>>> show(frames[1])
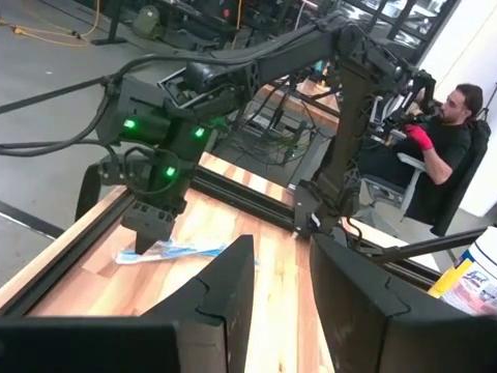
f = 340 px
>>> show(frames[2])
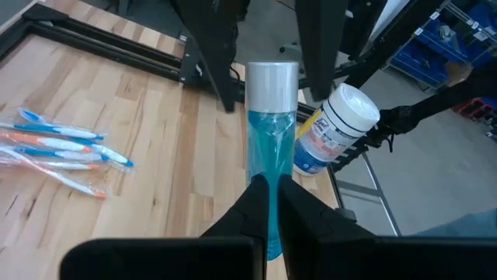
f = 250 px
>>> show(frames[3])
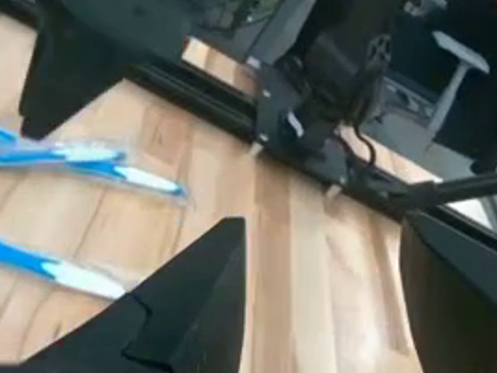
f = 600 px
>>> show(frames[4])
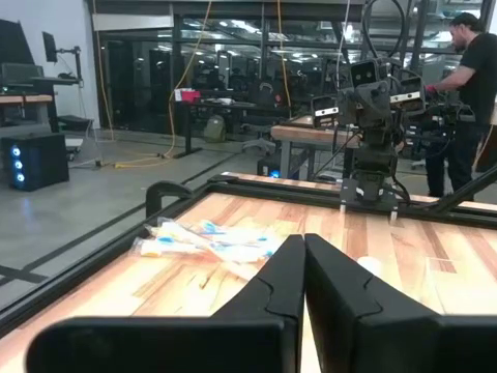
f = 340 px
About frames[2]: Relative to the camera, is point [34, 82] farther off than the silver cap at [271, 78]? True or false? True.
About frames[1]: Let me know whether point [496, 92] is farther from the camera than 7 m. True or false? False.
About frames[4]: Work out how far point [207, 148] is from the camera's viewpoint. Approximately 5.36 m.
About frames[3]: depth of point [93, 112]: Approximately 0.58 m.
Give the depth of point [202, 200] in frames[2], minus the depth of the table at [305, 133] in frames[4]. -1.53 m.
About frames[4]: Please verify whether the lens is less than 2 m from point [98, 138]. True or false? False.
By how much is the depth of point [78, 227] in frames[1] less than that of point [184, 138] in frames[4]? 4.81 m.
